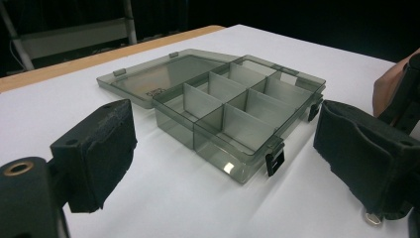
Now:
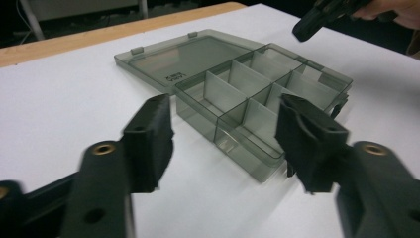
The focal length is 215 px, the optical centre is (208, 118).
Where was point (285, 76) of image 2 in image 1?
[261, 82]
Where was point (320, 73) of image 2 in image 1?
[295, 78]
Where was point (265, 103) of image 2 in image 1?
[245, 108]
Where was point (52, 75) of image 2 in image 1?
[34, 101]
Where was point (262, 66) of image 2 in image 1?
[239, 76]
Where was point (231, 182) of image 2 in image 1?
[212, 187]
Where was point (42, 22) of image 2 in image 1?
[34, 59]
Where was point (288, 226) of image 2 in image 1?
[272, 225]
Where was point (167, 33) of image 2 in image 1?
[150, 55]
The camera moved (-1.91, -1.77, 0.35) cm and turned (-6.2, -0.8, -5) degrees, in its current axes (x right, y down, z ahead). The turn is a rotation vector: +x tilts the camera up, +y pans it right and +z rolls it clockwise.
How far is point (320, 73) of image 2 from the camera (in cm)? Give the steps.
Same point in image 1: (295, 78)
Lens distortion: small
Corrected for the turn = (295, 78) rotated by (6.2, 0.8, 5) degrees = (305, 61)
Parallax in x = 305 − 320 = -15 px
Pixels from centre = 305 − 208 = 97 px
Depth = (focal length × move right − pixels from centre × move ahead) ÷ parallax = (215 × (-1.91) − 97 × 0.35) ÷ (-15) = (-410.65 − 33.95) ÷ (-15) = -444.6 ÷ (-15) = 29.6 cm
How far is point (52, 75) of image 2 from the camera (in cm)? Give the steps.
Same point in image 1: (34, 101)
Lens distortion: small
Corrected for the turn = (34, 101) rotated by (6.2, 0.8, 5) degrees = (39, 62)
Parallax in x = 39 − 52 = -13 px
Pixels from centre = 39 − 208 = -169 px
Depth = (focal length × move right − pixels from centre × move ahead) ÷ parallax = (215 × (-1.91) − (-169) × 0.35) ÷ (-13) = (-410.65 − (-59.15)) ÷ (-13) = -351.5 ÷ (-13) = 27.0 cm
